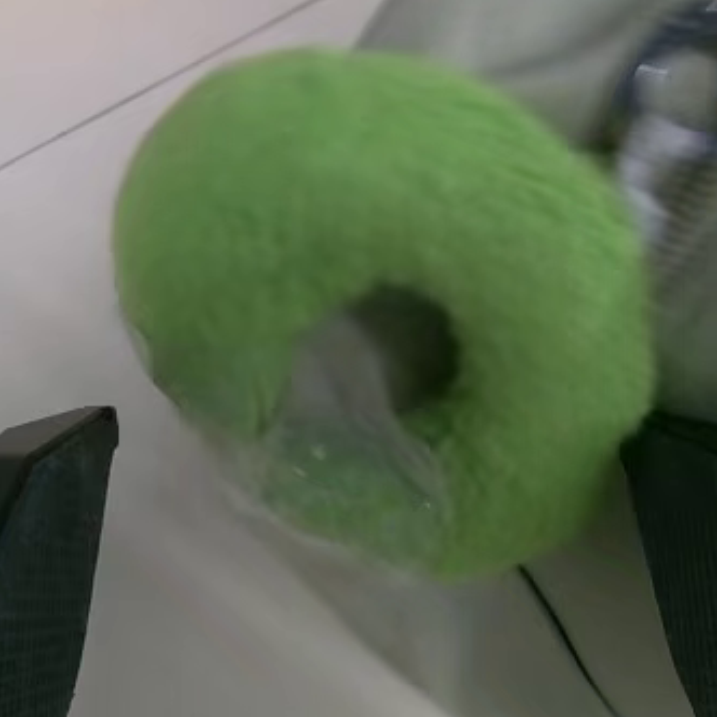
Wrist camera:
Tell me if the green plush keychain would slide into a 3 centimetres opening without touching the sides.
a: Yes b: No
b
